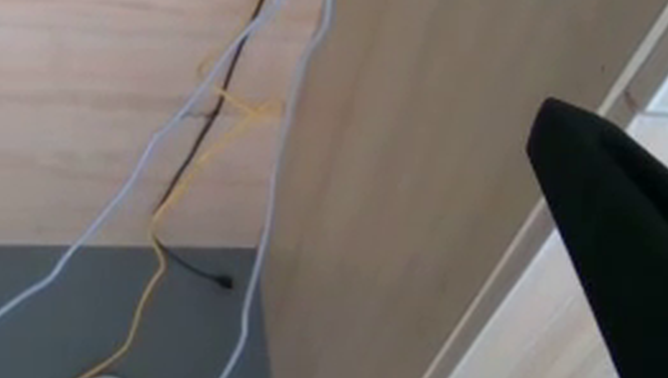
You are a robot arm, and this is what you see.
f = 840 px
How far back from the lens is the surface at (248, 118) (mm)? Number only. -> 1141
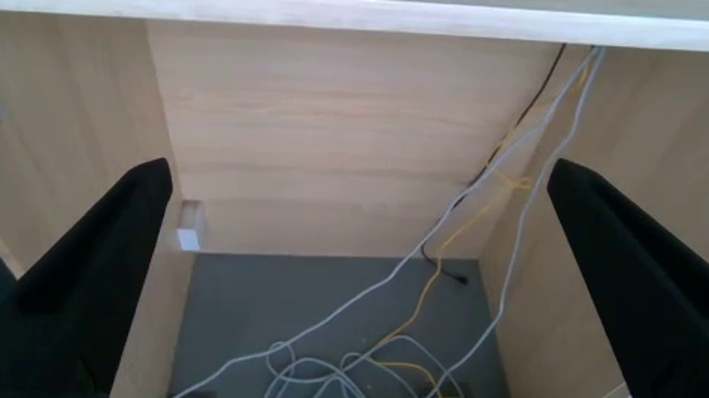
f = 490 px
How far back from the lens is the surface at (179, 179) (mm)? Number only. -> 1096
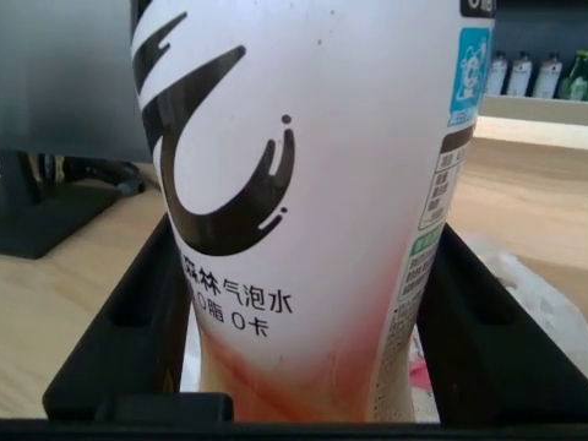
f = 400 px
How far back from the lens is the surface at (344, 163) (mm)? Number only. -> 63
